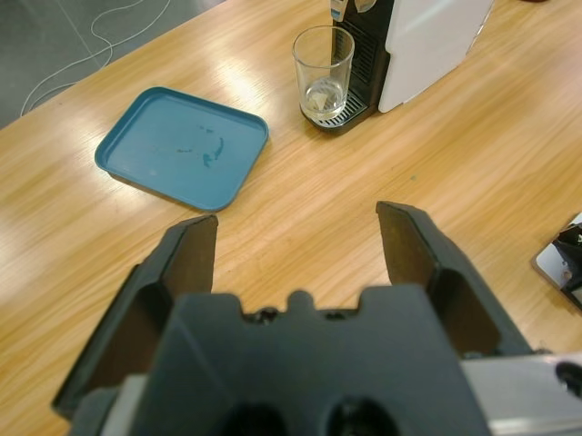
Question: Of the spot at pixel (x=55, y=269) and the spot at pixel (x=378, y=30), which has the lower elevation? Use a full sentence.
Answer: Of the spot at pixel (x=55, y=269) and the spot at pixel (x=378, y=30), the spot at pixel (x=55, y=269) is lower.

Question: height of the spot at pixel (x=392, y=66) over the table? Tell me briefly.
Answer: The spot at pixel (x=392, y=66) is 8.3 centimeters above the table.

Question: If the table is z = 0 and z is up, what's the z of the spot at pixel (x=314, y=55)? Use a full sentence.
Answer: Relative to the table, the height of the spot at pixel (x=314, y=55) is 8.2 centimeters.

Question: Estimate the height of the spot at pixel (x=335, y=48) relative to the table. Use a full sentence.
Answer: Relative to the table, the height of the spot at pixel (x=335, y=48) is 8.7 centimeters.

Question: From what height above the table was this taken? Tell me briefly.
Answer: The camera is 33.2 centimeters above the table.

